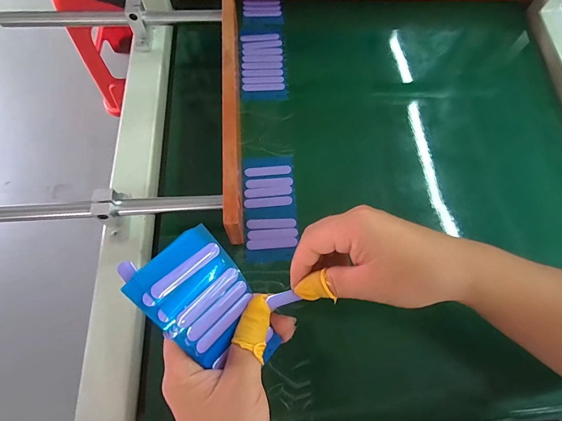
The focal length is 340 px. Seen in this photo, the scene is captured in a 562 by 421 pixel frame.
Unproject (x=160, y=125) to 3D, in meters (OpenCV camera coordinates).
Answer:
(-0.140, -0.099, 0.399)

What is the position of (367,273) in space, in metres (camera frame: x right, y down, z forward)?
(0.059, 0.043, 0.226)

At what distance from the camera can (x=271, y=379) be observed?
30.3 cm

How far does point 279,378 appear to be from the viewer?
0.993 feet

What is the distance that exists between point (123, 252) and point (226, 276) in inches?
5.76

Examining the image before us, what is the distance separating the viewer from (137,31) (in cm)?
40.5

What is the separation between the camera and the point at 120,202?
0.317 metres

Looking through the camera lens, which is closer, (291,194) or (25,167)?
(291,194)

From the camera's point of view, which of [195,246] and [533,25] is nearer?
[195,246]

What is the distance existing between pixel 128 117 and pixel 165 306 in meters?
0.258

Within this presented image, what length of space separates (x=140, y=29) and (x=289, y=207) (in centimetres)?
27.7

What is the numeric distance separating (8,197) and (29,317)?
1.532 feet

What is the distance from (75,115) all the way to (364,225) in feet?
4.869

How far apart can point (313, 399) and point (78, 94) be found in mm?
1510

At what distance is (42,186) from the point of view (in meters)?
1.265

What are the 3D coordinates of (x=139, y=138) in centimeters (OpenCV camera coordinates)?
(-15.6, -7.9, 37.8)

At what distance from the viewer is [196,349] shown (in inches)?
8.73

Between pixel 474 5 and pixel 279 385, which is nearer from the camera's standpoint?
pixel 279 385

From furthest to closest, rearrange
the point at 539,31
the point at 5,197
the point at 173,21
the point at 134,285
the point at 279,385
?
the point at 5,197
the point at 539,31
the point at 173,21
the point at 279,385
the point at 134,285

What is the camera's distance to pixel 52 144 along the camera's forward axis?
134.4 cm

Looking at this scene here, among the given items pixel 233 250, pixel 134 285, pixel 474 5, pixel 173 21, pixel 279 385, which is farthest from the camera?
pixel 474 5

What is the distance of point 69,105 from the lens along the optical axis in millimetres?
1382

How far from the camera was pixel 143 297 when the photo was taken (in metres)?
0.208
